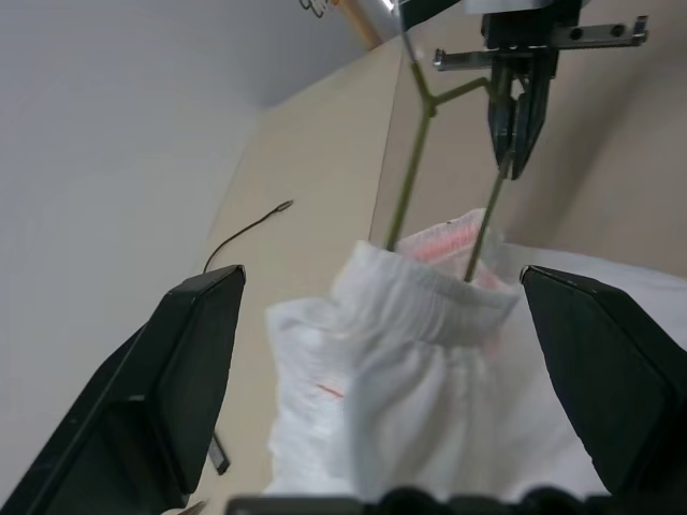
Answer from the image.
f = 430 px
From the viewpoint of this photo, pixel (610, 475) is 0.072 metres away.
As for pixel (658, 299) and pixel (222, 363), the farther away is pixel (658, 299).
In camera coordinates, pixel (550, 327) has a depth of 0.094 metres.
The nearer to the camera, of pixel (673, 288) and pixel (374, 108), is pixel (673, 288).
